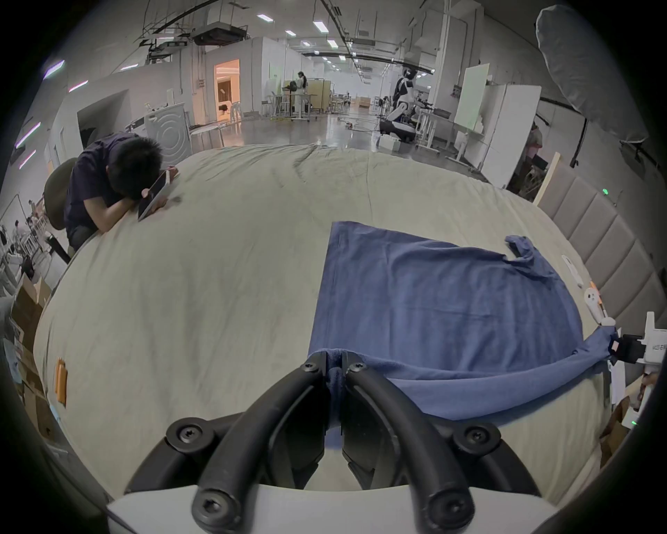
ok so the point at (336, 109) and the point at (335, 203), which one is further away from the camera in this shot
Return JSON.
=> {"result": "point at (336, 109)"}
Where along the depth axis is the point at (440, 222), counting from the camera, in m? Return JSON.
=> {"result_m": 0.412}
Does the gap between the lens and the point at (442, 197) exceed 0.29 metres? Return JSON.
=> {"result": true}
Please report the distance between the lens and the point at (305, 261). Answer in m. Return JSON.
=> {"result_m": 0.296}
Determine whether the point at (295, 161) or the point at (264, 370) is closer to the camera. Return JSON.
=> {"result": "point at (264, 370)"}
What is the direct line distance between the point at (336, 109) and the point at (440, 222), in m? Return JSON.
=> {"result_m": 6.671}
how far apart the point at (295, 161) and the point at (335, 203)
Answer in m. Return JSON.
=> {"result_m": 0.305}
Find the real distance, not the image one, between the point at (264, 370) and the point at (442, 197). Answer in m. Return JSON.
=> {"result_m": 0.607}
